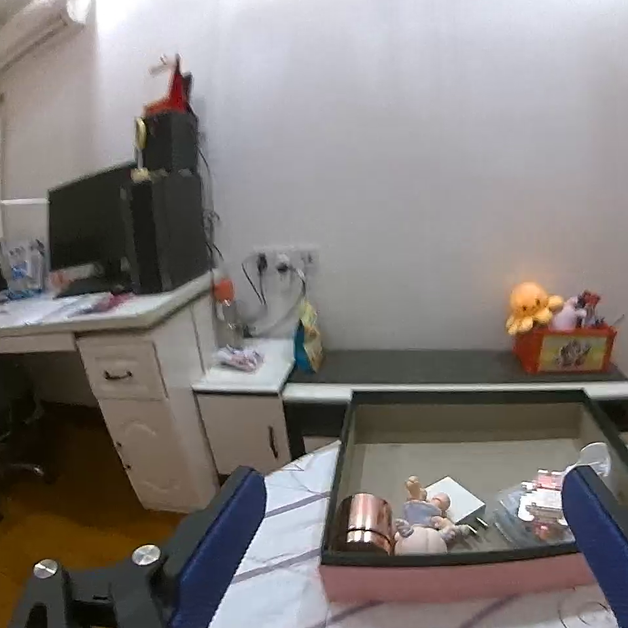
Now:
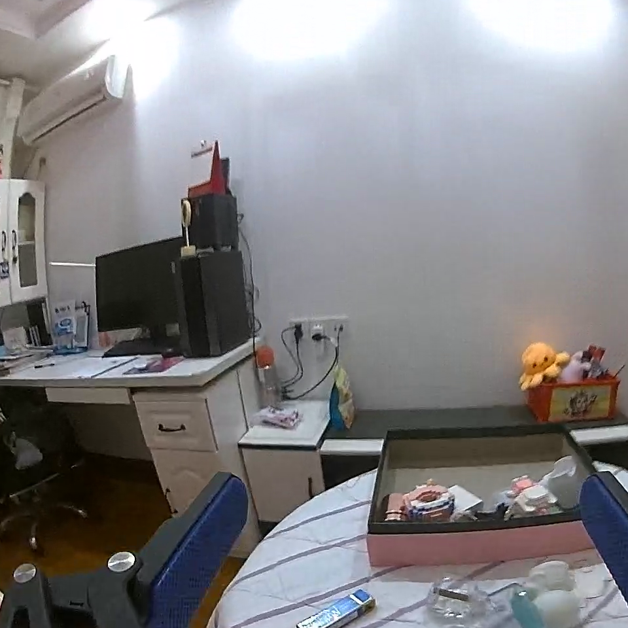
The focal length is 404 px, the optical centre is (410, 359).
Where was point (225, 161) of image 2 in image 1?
[187, 78]
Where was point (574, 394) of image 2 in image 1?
[566, 343]
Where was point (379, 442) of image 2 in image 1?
[348, 392]
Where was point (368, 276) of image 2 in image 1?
[342, 202]
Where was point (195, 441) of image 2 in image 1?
[144, 389]
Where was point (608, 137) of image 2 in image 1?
[618, 73]
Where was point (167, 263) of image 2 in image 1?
[118, 190]
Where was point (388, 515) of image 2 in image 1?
[351, 534]
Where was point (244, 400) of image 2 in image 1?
[201, 339]
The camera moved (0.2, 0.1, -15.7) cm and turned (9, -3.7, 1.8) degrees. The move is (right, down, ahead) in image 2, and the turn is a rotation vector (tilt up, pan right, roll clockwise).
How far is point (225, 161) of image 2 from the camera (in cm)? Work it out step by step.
Match in image 1: (187, 78)
Lens distortion: too large to triangulate
Estimated depth ≈ 127.9 cm
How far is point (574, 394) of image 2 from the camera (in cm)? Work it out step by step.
Match in image 1: (566, 343)
Lens distortion: too large to triangulate
Estimated depth ≈ 136.1 cm
